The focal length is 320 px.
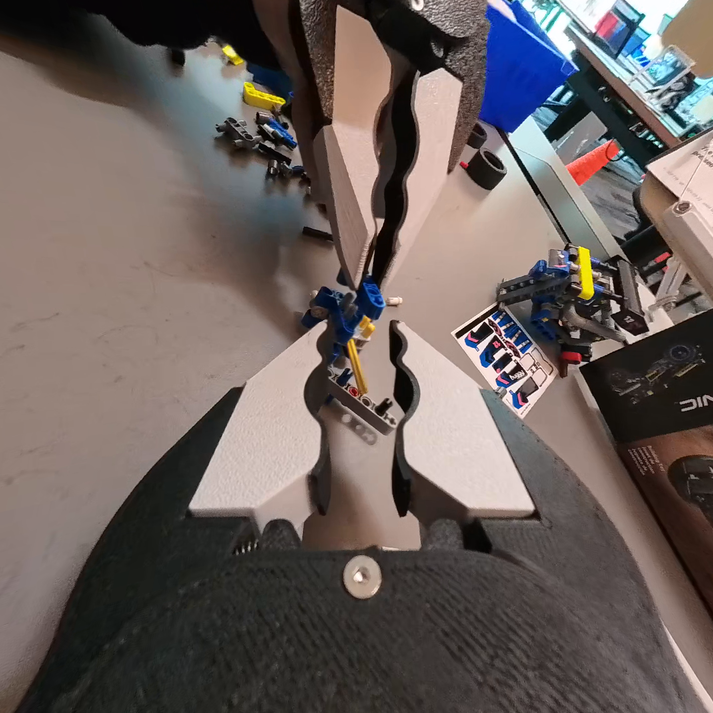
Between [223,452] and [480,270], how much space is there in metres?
0.28

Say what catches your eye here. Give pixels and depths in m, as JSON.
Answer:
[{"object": "blue beam", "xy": [370, 298], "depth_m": 0.141}]

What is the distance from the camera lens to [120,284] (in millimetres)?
151

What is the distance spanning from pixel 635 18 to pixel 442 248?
15.197ft

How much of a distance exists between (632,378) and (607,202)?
13.785 ft

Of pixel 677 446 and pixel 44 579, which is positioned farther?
pixel 677 446

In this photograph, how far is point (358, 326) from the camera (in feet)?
0.54

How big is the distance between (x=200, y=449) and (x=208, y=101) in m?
0.27

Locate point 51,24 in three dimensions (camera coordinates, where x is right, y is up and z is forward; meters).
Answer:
(-0.191, 0.209, 0.201)

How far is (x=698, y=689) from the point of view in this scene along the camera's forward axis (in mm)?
181

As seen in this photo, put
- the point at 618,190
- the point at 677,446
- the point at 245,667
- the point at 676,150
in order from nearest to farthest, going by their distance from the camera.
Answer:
the point at 245,667
the point at 677,446
the point at 676,150
the point at 618,190

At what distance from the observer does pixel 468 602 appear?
0.05 metres

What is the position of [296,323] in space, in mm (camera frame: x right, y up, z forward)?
(-34, 19, 183)

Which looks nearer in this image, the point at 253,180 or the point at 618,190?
the point at 253,180

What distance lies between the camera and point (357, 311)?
5.81 inches

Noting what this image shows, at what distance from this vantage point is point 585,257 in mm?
246

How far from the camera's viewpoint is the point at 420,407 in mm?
87

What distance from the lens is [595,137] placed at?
2.10 metres
